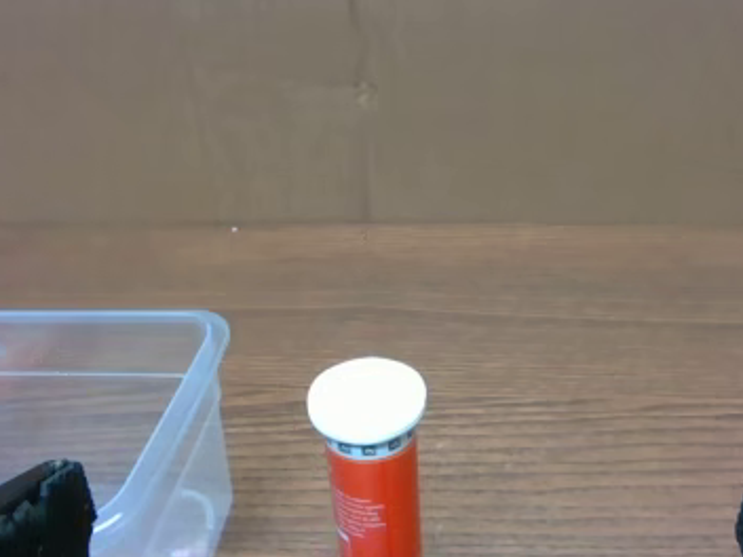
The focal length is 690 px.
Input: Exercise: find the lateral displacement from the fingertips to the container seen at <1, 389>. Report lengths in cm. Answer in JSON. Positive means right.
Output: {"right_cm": -20.6}
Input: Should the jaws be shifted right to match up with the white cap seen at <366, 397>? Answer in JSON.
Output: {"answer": false}
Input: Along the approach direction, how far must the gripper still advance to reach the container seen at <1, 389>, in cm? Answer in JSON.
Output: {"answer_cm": 21.1}
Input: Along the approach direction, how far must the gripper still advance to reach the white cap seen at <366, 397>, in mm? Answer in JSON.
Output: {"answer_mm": 90}
